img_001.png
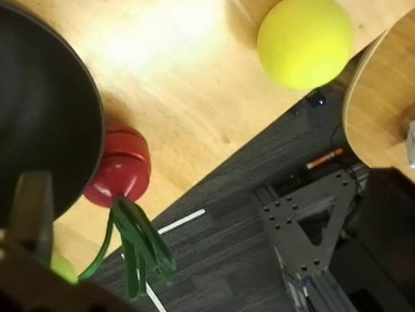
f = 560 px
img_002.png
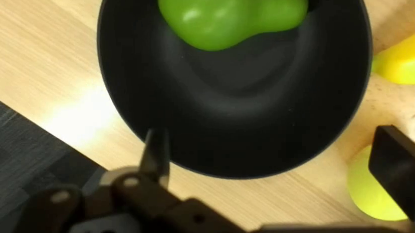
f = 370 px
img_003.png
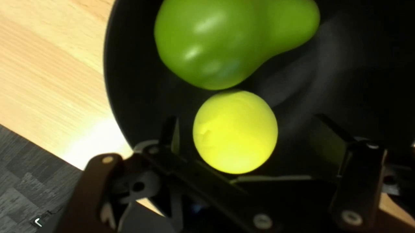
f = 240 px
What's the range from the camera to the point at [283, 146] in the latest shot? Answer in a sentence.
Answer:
The camera is 19.9 cm from the point at [283, 146] in the latest shot.
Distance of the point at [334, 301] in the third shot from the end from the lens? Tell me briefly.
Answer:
About 156.5 cm from the camera.
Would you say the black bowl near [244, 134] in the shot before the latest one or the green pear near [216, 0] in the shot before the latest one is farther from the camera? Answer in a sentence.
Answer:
The black bowl is the more distant one.
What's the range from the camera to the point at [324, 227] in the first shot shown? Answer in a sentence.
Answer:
I'd estimate 166.4 cm.
